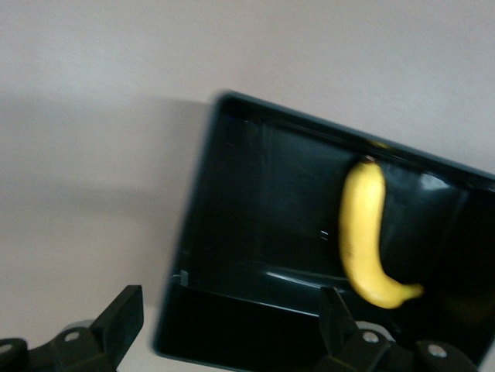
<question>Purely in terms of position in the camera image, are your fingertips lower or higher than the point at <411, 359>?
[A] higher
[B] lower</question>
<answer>A</answer>
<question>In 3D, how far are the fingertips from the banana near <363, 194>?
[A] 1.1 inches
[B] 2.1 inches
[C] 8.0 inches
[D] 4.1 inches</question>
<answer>C</answer>
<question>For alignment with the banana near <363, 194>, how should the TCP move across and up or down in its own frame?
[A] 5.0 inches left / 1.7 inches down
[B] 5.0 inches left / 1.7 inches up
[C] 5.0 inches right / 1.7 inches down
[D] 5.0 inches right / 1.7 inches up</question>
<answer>D</answer>
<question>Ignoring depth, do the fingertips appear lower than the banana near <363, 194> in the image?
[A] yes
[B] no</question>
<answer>A</answer>
